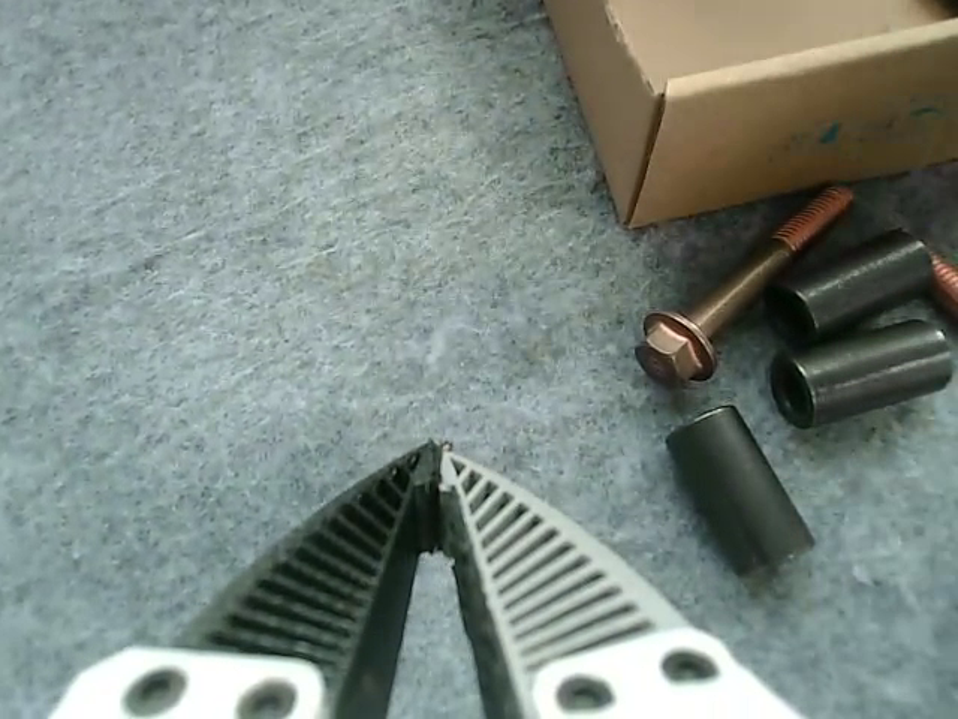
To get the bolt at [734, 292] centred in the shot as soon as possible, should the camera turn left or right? Right.
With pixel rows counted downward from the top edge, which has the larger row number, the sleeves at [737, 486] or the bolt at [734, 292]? The sleeves.
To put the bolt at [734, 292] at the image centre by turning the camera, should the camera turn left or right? Right.
